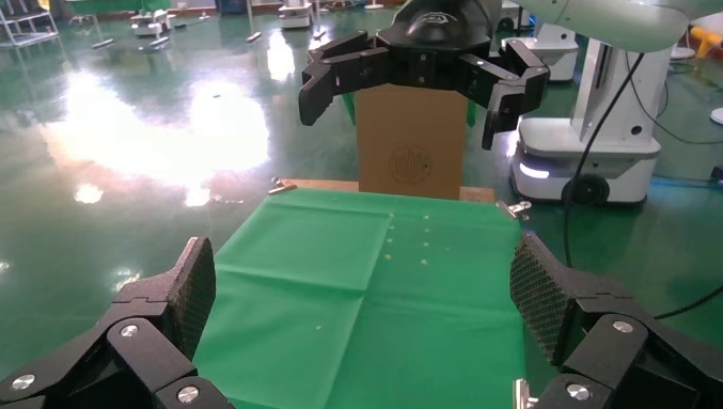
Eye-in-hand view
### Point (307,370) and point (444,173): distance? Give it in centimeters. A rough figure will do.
98 cm

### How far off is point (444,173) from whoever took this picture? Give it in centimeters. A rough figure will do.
149 cm

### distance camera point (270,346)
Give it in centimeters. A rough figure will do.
65 cm

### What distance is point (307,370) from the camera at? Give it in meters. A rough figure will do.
0.62 m

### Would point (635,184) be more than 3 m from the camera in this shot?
no

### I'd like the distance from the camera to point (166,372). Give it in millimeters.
90 mm

